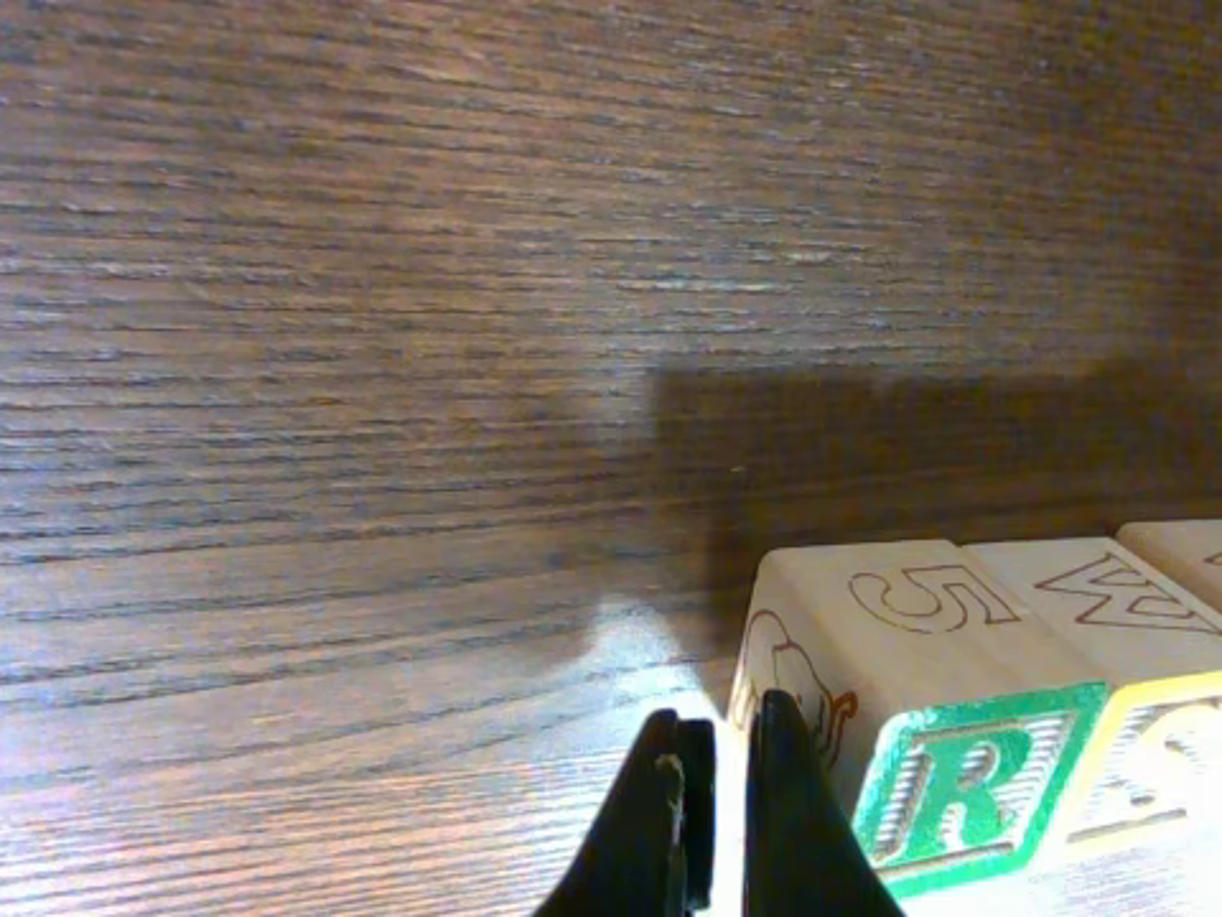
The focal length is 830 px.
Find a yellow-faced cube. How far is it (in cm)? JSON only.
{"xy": [1192, 676], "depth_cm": 9.6}
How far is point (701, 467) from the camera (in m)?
0.098
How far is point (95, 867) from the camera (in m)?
0.094
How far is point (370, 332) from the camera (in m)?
0.079
